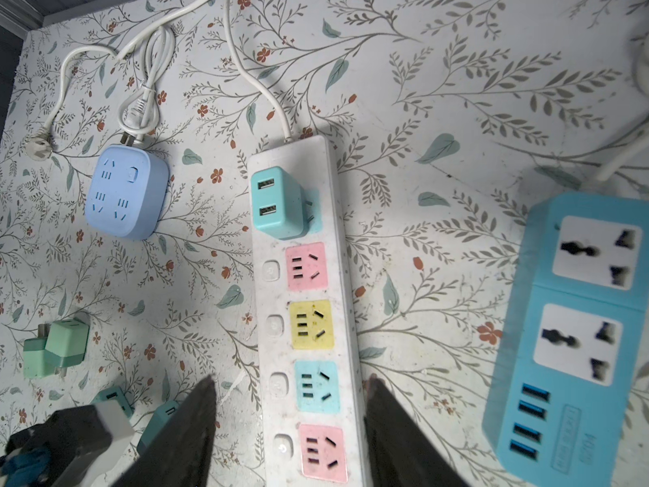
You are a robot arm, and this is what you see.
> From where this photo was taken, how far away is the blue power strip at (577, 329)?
17.4 cm
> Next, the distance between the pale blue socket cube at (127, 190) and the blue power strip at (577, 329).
39.4 cm
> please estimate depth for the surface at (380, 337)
22.9 cm
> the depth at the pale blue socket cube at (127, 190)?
28.3 cm
